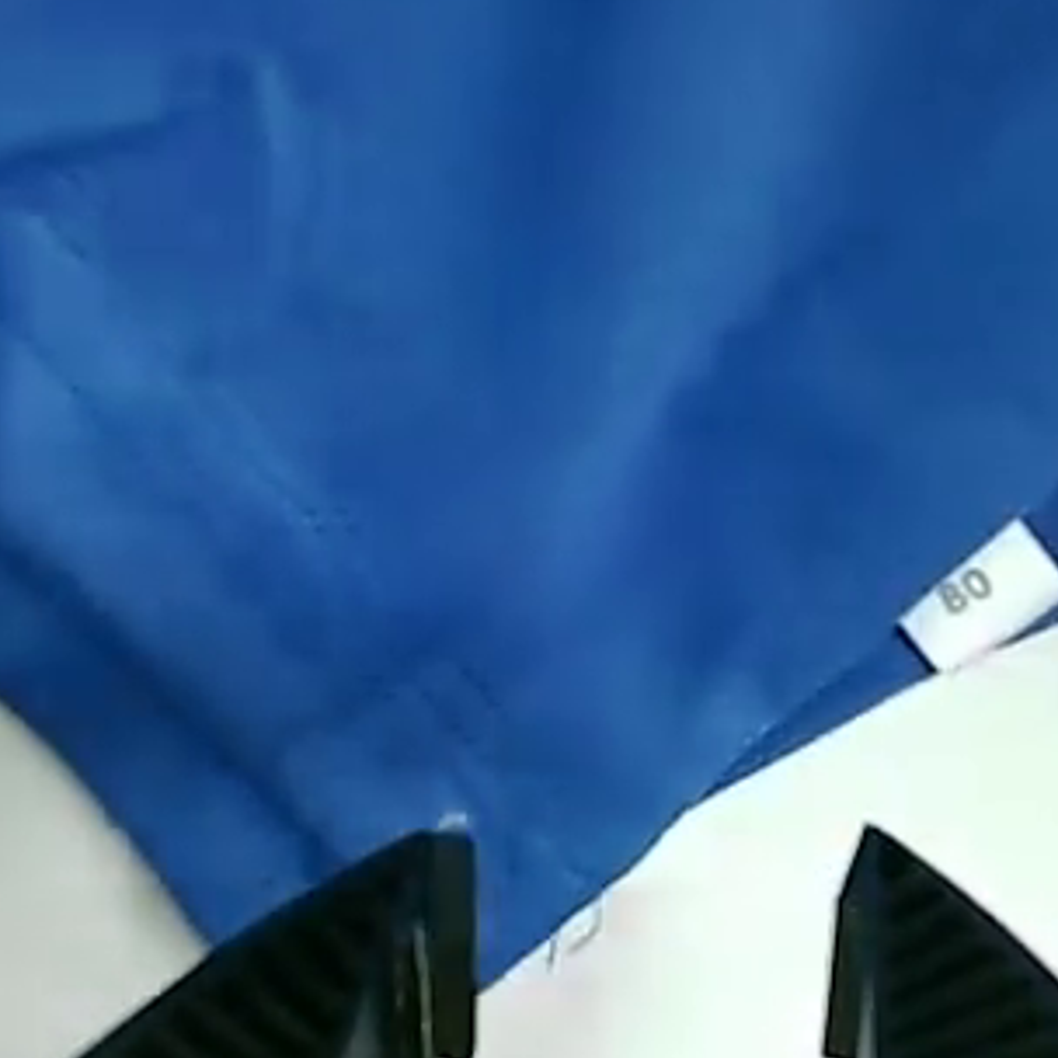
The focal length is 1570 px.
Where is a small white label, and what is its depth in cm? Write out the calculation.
Position in the image: (986, 596)
Endpoints: (922, 657), (1045, 554)
Apparent size = sqrt((1045 - 922)^2 + (657 - 554)^2) = 160 px
Physical size: about 1.6 cm
Depth = focal length * physical size / apparent size = 1570 * 1.6 / 160 = 15.7 cm
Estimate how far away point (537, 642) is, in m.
0.16
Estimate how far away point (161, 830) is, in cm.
16.9
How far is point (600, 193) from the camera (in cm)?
13.9
